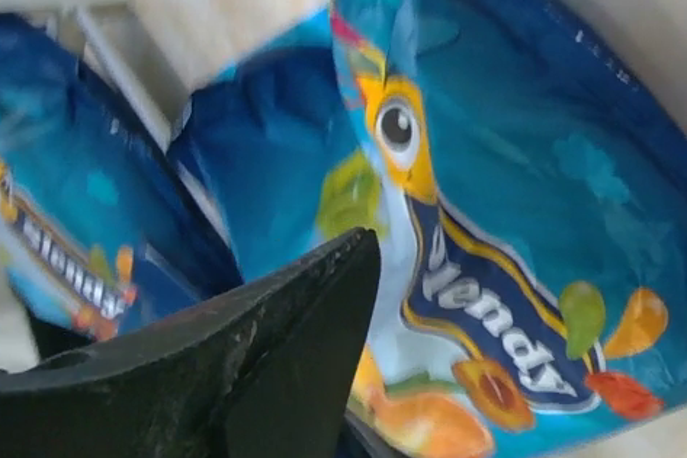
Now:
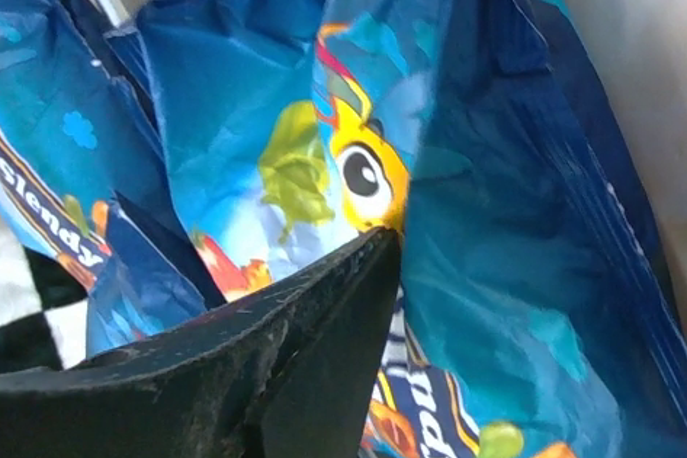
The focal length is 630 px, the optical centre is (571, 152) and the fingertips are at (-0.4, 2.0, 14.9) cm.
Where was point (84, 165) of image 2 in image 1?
[107, 218]
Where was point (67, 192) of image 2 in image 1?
[92, 245]
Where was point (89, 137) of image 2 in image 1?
[111, 193]
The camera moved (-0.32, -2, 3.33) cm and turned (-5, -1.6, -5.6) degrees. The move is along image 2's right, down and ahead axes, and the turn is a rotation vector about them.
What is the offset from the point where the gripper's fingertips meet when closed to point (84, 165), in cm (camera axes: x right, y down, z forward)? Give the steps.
Same point in image 1: (107, 218)
Lens distortion: small
Corrected for the turn = (107, 218) rotated by (5, 1.6, 5.6) degrees = (133, 118)
Disparity in x = 133 - 84 = 49 px
Pixels from centre = 133 - 571 = -438 px
Depth = (focal length * move right - pixels from centre * move ahead) / disparity = (630 * (-0.32) - (-438) * 3.33) / 49 = (-201.6 - (-1458.54)) / 49 = 1256.94 / 49 = 25.7 cm
Right of the camera ≈ -20.1 cm
Down from the camera ≈ 0.5 cm
From the fingertips = (right, down, depth) - fingertips = (-20.1, 0.5, 25.7) - (-0.4, 2.0, 14.9) = (-19.7, -1.5, 10.8) cm
Between the fingers? no
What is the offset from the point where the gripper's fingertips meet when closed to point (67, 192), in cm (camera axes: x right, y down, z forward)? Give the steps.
Same point in image 1: (92, 245)
Lens distortion: small
Corrected for the turn = (92, 245) rotated by (5, 1.6, 5.6) degrees = (118, 143)
Disparity in x = 118 - 67 = 51 px
Pixels from centre = 118 - 571 = -453 px
Depth = (focal length * move right - pixels from centre * move ahead) / disparity = (630 * (-0.32) - (-453) * 3.33) / 51 = (-201.6 - (-1508.49)) / 51 = 1306.89 / 51 = 25.6 cm
Right of the camera ≈ -20.8 cm
Down from the camera ≈ 1.7 cm
From the fingertips = (right, down, depth) - fingertips = (-20.8, 1.7, 25.6) - (-0.4, 2.0, 14.9) = (-20.4, -0.3, 10.7) cm
Between the fingers? no
